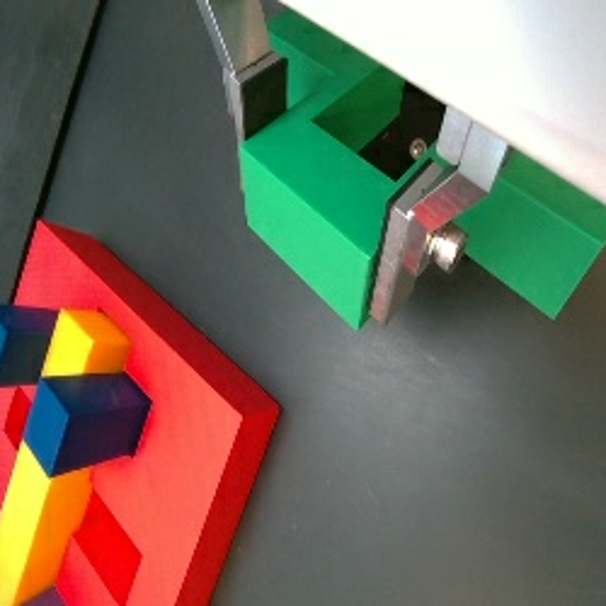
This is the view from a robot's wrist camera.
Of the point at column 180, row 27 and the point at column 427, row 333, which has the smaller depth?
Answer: The point at column 427, row 333
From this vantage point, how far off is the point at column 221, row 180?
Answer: Approx. 30.2cm
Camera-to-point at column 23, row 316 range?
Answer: Approx. 24.6cm
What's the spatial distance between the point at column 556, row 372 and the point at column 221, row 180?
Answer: Approx. 24.5cm
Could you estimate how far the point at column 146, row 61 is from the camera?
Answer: Approx. 34.7cm
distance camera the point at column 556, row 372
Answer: Approx. 20.3cm
